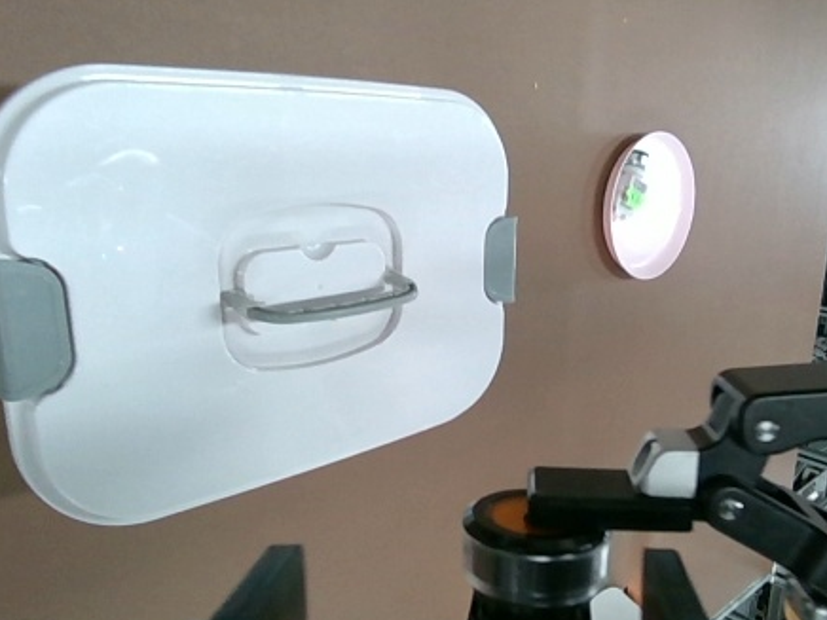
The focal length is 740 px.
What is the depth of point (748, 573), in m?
1.46
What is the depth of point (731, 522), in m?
0.20
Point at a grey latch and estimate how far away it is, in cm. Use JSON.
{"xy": [21, 310], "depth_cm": 32.9}
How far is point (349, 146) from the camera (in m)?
0.44
